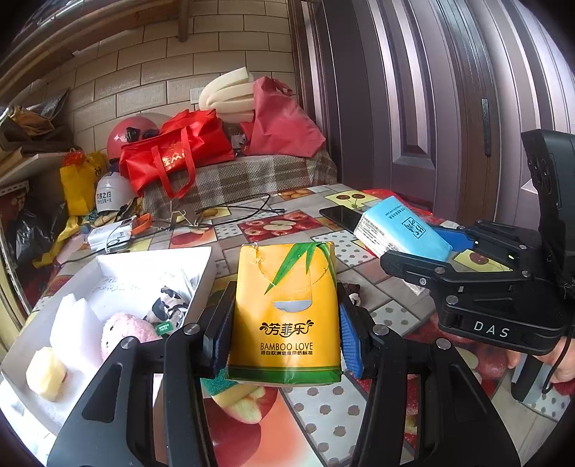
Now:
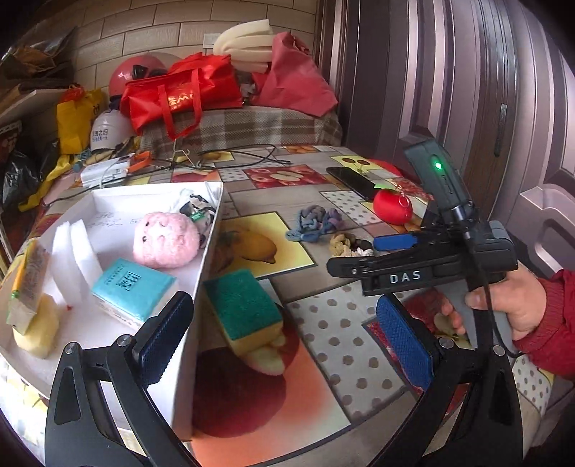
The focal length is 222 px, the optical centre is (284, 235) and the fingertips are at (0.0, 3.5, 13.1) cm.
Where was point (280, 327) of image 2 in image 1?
[258, 381]
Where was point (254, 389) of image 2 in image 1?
[233, 436]
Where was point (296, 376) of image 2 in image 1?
[272, 424]
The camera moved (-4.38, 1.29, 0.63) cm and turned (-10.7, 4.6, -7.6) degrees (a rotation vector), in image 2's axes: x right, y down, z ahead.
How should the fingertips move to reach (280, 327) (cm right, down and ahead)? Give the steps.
Same point in image 1: (258, 381)
Lens distortion: too large to triangulate
Depth: about 14.9 cm
Right of the camera: about -0.3 cm
Down from the camera: about 6.5 cm
From the fingertips = (right, down, depth) - fingertips = (-0.3, 6.5, 14.9) - (0.0, 3.5, 13.1) = (-0.3, 3.0, 1.8) cm
Between the fingers? no
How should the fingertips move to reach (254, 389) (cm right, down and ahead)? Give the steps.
Same point in image 1: (233, 436)
Lens distortion: too large to triangulate
Depth: about 12.1 cm
Right of the camera: about -2.0 cm
Down from the camera: about 10.3 cm
From the fingertips = (right, down, depth) - fingertips = (-2.0, 10.3, 12.1) - (0.0, 3.5, 13.1) = (-2.0, 6.8, -1.0) cm
Between the fingers? no
